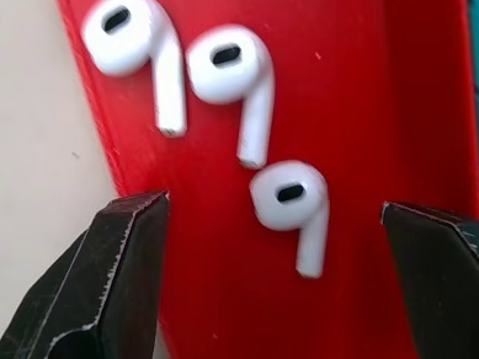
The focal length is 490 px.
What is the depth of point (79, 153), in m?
0.106
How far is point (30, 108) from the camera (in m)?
0.103
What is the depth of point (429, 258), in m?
0.087
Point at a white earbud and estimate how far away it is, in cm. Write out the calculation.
Pixel: (288, 192)
Edge pixels: (259, 219), (328, 219)
Apparent span = 328 − 259 = 69 px
Real span ≈ 1.6 cm
Depth = focal length × real span / apparent span = 490 × 1.6 / 69 = 11.4 cm
